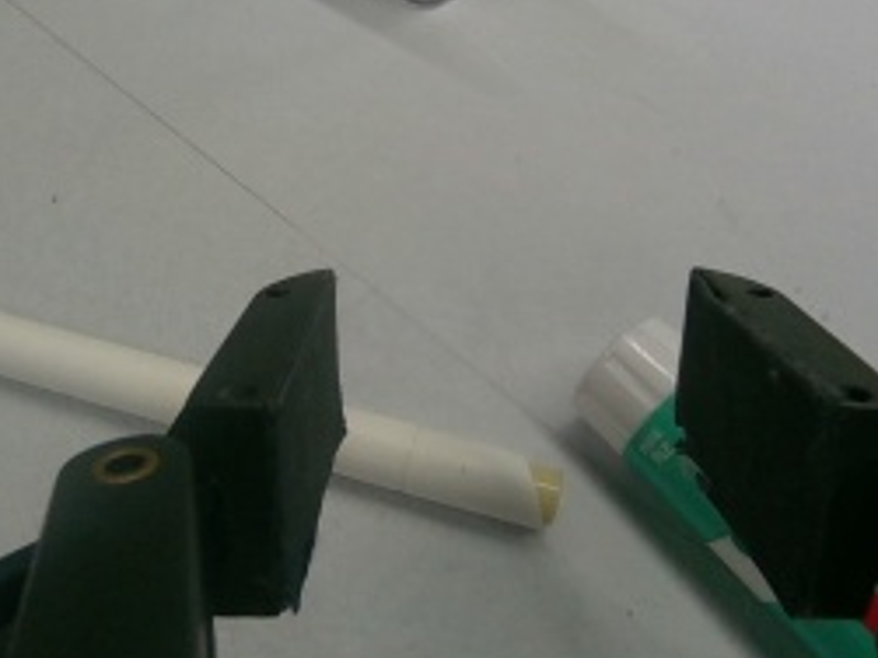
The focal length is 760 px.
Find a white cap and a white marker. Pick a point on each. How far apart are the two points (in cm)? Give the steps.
White cap: pixel (631, 383), depth ≈ 14.1 cm
White marker: pixel (54, 355), depth ≈ 15.1 cm
Difference in the image plane ≈ 11.3 cm
Depth difference = 15.1 − 14.1 = 1.0 cm
Total distance = √(difference in the image plane² + depth difference²) = √(11.3² + 1.0²) = 11.3 cm
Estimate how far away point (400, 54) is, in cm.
24.0
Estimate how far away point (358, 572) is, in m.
0.139
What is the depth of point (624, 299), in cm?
18.3
